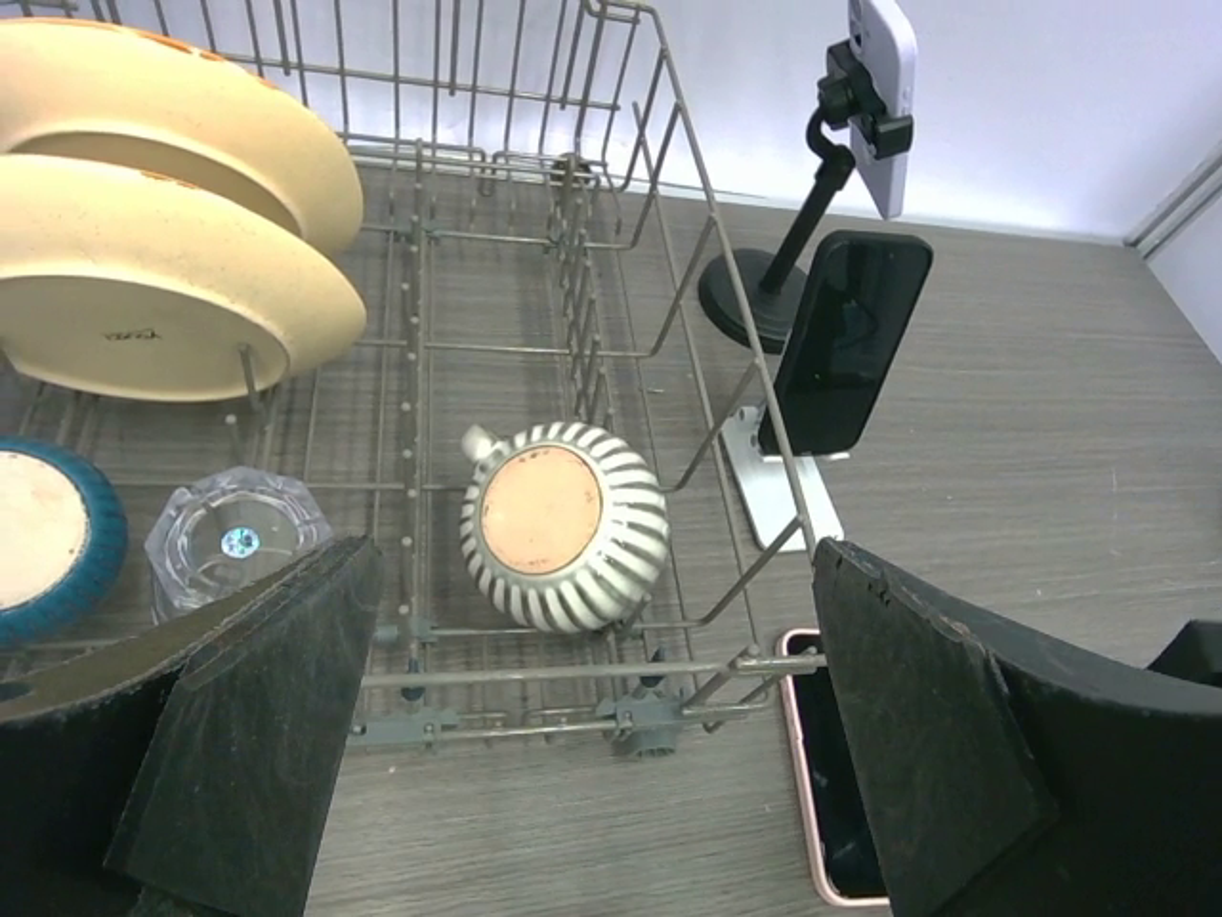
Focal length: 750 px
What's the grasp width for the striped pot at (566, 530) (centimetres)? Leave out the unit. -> 9.7
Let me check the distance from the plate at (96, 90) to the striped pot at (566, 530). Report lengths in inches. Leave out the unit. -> 10.7
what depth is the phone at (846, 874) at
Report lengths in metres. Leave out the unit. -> 0.392
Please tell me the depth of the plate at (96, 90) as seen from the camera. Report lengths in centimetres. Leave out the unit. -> 31.2
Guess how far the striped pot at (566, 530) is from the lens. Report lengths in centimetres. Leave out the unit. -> 32.7
